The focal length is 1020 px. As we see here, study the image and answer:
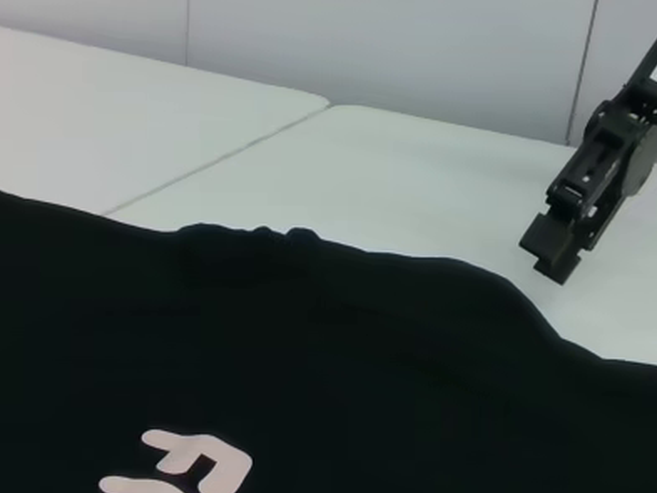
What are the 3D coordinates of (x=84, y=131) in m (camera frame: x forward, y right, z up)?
(0.734, -0.176, 0.083)

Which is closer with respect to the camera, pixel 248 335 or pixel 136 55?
pixel 248 335

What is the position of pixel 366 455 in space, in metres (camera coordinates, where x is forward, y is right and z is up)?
(0.393, 0.015, -0.081)

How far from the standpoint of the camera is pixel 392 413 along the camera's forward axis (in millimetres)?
423

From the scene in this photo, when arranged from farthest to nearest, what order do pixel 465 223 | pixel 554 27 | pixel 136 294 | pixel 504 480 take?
pixel 554 27 > pixel 465 223 > pixel 136 294 > pixel 504 480

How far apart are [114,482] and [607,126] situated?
274mm

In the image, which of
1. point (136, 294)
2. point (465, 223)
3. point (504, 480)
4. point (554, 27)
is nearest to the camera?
point (504, 480)

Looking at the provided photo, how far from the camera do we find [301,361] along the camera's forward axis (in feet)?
1.49

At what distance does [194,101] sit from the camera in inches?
33.02

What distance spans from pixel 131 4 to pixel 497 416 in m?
0.65

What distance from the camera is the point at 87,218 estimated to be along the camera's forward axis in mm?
579

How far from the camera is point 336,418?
41.5 cm

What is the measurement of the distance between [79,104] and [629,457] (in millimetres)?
528

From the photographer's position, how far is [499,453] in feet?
1.33

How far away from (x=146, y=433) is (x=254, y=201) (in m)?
0.28

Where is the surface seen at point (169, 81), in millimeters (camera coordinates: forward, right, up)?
(891, -139, 145)

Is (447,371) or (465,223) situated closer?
(447,371)

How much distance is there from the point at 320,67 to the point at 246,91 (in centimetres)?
7.1

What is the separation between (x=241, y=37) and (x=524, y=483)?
62.4cm

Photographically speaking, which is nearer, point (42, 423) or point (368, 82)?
point (42, 423)

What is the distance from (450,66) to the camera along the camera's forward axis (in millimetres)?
875

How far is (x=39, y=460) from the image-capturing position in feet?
1.21

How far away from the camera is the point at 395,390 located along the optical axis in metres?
0.44
